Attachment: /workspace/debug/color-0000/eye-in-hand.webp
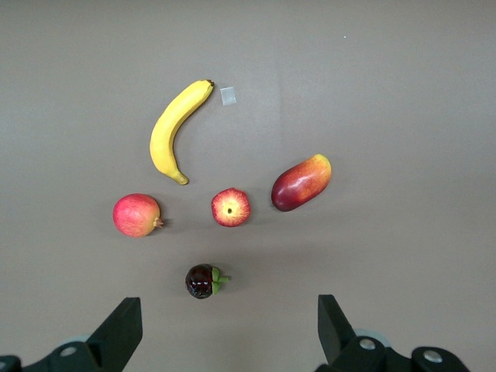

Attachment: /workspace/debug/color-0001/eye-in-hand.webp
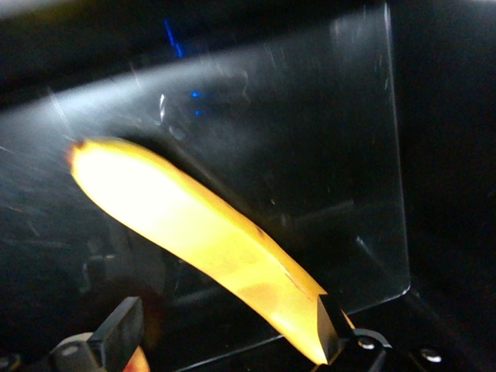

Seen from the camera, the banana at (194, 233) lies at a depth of 16 cm.
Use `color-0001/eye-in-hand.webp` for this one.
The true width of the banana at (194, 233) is 4 cm.
